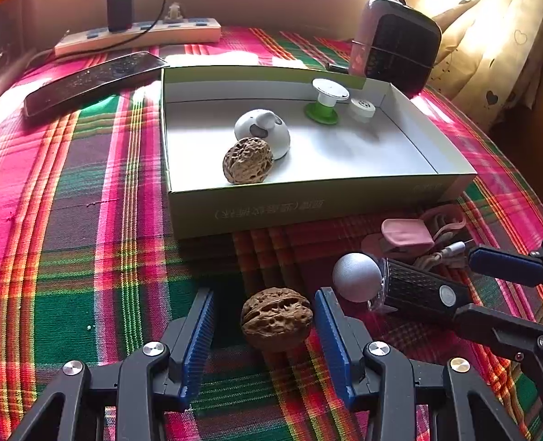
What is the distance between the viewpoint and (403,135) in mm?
264

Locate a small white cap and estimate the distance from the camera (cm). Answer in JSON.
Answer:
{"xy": [362, 110], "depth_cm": 24.0}

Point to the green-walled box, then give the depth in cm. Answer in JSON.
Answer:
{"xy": [310, 206], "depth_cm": 15.0}

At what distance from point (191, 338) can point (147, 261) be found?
0.063m

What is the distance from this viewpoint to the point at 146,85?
23.5cm

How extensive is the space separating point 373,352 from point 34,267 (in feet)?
0.537

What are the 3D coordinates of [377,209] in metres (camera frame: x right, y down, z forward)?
(0.072, -0.007, 0.180)

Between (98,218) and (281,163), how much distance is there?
0.409ft

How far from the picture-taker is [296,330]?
10.3 centimetres

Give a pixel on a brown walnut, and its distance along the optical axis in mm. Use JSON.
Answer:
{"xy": [276, 320], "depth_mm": 103}

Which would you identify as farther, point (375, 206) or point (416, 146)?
point (416, 146)

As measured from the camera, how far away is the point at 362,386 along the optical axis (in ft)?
0.215

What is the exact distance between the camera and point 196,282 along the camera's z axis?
13.0 cm

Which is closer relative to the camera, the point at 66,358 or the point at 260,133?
the point at 66,358

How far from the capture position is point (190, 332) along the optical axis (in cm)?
8.5

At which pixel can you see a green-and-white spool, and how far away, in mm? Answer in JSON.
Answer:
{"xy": [326, 101], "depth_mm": 224}

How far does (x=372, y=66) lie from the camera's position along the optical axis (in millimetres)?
296

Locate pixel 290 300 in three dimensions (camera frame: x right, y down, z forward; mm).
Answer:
(8, 32, 109)

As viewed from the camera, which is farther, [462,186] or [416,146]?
[416,146]

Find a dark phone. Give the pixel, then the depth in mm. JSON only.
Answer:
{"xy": [92, 81], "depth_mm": 212}

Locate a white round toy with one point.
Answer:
(265, 133)

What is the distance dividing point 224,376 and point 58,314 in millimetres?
85

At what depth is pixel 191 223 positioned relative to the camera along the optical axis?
5.14 inches
